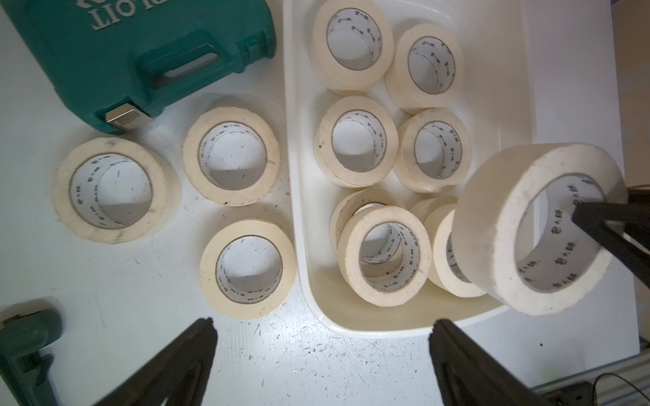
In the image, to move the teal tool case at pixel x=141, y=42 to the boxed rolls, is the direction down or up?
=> down
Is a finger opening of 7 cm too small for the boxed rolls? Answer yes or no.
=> yes
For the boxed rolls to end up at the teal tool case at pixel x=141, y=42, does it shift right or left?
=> left
